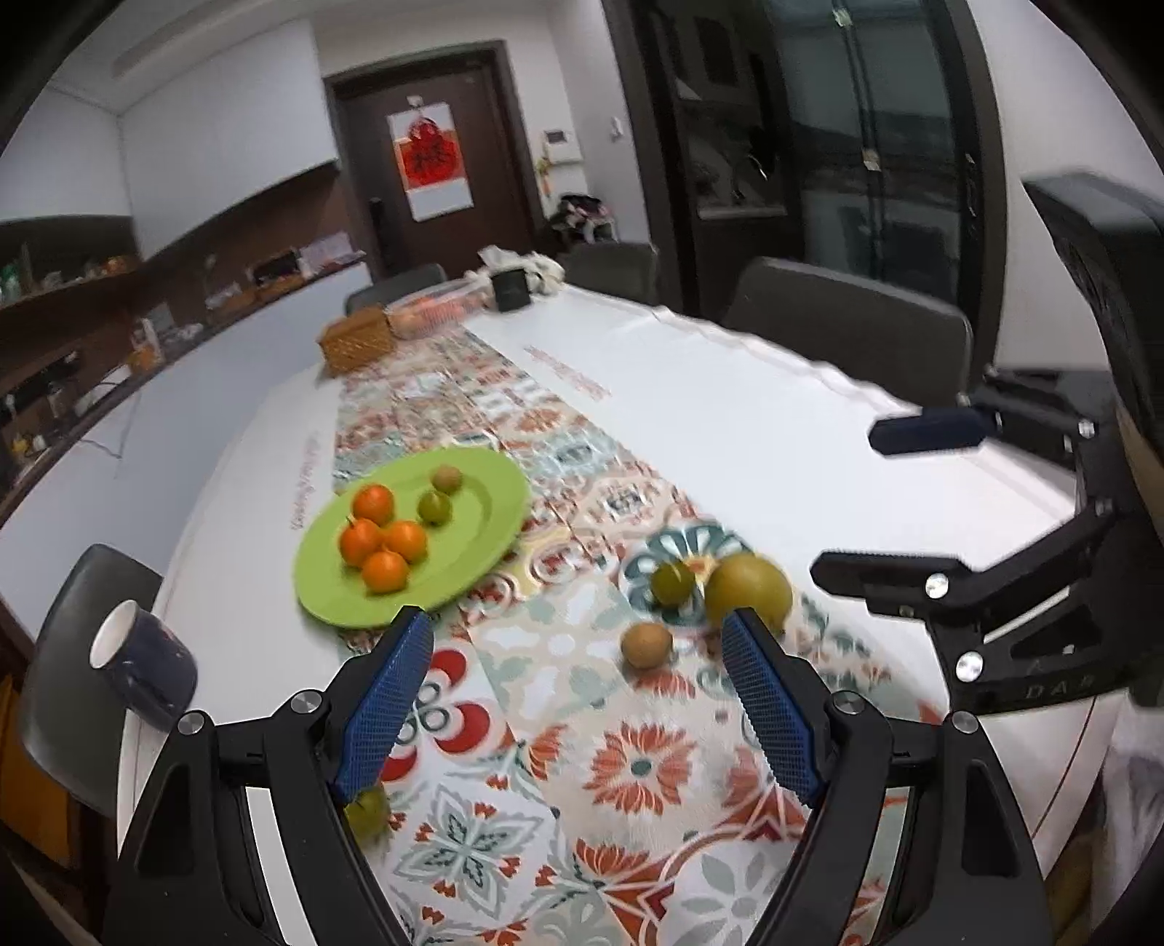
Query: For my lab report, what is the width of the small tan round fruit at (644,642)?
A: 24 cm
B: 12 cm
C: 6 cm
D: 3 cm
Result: D
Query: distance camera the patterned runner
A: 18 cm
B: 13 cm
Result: A
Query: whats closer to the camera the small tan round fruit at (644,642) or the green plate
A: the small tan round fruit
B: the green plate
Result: A
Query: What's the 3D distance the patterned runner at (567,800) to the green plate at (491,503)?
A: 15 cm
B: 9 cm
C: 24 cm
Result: C
